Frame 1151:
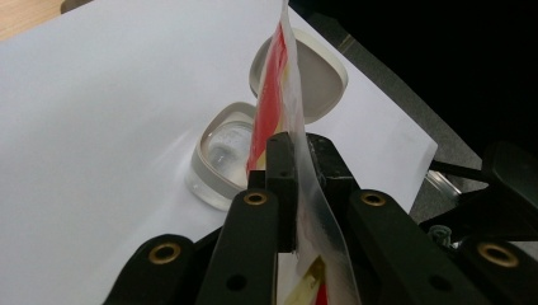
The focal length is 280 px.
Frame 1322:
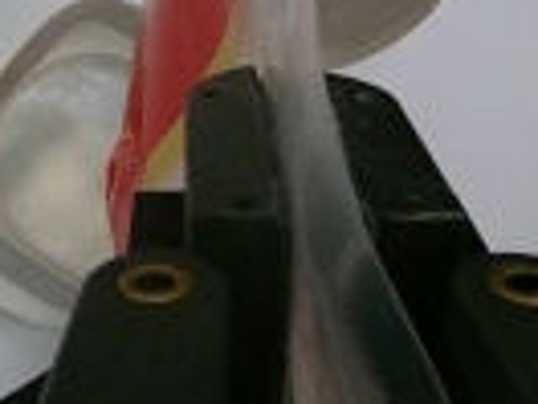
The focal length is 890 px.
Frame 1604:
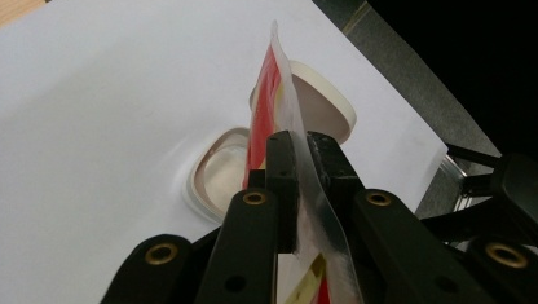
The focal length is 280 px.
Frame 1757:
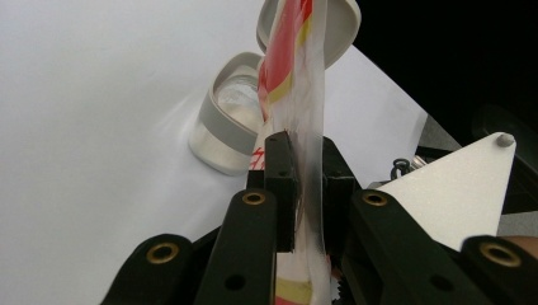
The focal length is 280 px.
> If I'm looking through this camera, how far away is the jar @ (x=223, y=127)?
21.7 centimetres
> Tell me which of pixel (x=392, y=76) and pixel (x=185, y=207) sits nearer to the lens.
Pixel (x=185, y=207)
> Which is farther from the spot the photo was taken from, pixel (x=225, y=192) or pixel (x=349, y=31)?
Pixel (x=225, y=192)
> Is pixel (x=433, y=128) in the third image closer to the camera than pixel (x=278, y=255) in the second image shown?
No
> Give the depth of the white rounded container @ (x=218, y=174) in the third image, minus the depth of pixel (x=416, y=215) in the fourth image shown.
21.2 centimetres
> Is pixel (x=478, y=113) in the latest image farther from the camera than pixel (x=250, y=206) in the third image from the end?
Yes
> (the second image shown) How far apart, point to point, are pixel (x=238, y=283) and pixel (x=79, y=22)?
16.6 centimetres
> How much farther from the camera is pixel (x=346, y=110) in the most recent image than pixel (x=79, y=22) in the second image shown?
17.2 centimetres
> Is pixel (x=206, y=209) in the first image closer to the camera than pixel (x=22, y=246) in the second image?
No
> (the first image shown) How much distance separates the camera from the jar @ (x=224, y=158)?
32.7 centimetres
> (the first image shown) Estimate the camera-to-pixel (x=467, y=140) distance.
123.2 centimetres
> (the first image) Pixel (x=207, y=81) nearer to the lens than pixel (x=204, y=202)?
No
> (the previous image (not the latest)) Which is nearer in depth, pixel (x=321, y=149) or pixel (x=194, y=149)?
Pixel (x=321, y=149)
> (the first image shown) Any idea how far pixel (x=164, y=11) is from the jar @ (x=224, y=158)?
21.9 centimetres
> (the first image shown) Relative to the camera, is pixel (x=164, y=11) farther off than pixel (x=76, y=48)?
Yes
